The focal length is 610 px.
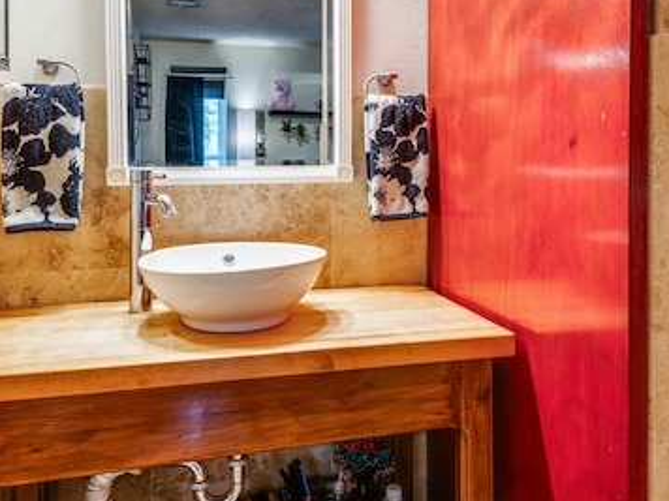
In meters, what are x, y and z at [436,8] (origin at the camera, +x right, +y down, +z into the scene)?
(0.29, -0.69, 1.66)

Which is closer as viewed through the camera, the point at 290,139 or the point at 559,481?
the point at 559,481

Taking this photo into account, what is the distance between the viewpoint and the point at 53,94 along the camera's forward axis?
4.87 ft

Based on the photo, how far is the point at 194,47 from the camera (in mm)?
1620

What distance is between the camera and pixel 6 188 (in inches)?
58.8

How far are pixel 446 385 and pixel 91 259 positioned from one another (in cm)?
97

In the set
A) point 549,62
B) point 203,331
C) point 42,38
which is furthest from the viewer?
point 42,38

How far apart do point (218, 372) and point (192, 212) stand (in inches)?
25.5

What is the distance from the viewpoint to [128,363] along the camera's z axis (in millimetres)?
1108

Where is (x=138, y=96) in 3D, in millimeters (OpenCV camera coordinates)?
(-508, -406, 1615)

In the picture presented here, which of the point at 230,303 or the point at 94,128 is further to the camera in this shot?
the point at 94,128

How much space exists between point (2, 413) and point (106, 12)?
1001 millimetres

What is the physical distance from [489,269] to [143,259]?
784 mm

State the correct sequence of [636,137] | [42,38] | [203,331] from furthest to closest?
[42,38], [203,331], [636,137]

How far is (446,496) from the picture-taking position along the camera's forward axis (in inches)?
68.3

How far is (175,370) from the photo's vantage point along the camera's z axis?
1115mm

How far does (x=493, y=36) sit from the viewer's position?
52.2 inches

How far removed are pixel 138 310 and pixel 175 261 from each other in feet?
0.46

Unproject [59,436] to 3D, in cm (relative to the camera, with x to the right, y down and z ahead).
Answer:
(-47, 32, 113)

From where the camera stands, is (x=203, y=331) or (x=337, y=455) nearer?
(x=203, y=331)

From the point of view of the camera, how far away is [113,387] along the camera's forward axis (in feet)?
3.61

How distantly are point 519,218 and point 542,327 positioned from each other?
0.76 feet

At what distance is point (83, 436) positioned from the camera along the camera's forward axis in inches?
45.0
